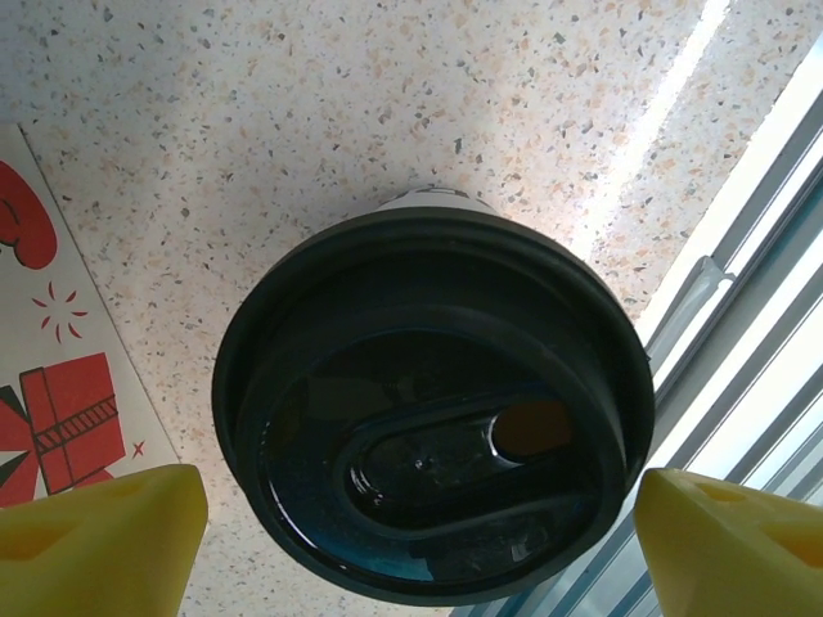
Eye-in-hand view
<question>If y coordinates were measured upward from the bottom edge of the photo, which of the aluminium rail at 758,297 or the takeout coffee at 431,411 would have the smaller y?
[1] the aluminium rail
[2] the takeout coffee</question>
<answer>2</answer>
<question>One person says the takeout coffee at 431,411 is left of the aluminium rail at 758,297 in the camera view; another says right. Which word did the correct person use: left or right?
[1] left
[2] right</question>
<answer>1</answer>
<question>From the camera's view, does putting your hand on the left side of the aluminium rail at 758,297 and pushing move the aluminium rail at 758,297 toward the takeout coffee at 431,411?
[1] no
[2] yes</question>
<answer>1</answer>
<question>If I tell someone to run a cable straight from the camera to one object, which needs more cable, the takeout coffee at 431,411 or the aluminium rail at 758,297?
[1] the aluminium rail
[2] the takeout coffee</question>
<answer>1</answer>
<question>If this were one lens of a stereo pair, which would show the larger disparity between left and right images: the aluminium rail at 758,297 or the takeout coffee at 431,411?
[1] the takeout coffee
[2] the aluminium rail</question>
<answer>1</answer>
